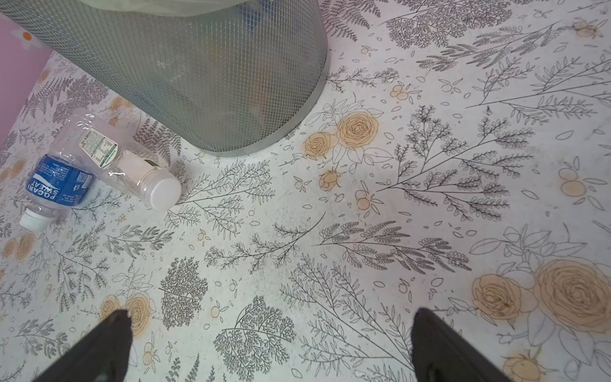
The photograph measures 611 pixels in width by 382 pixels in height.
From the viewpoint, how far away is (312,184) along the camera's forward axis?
282mm

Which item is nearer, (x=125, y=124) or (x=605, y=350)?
(x=605, y=350)

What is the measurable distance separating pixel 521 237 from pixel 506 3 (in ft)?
0.69

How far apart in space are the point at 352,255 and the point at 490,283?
0.302 ft

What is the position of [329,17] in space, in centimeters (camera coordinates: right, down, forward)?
(2.9, -20.4, 35.1)

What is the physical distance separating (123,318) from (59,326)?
0.35 meters

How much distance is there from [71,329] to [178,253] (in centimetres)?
15.7

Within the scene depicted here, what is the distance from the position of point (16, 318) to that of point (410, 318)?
18.48 inches

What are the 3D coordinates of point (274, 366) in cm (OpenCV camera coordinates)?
(-2.7, 12.9, 24.1)

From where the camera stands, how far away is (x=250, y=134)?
0.29 m

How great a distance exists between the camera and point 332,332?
0.777 feet

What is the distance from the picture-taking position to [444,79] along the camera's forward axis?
0.912 feet

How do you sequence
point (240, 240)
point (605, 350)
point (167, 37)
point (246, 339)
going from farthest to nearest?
point (240, 240)
point (246, 339)
point (605, 350)
point (167, 37)

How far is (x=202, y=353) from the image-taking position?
0.855 ft

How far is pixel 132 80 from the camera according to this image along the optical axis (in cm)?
19.3

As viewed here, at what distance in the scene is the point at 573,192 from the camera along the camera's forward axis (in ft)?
0.73

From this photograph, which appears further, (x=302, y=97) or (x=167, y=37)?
(x=302, y=97)

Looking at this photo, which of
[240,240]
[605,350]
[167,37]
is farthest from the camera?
[240,240]

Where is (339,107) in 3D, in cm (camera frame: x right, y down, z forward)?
(3.4, -8.3, 30.3)

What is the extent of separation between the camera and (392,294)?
0.766ft

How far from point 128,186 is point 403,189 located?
0.28 metres

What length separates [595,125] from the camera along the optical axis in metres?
0.23

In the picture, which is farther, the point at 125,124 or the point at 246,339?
the point at 125,124
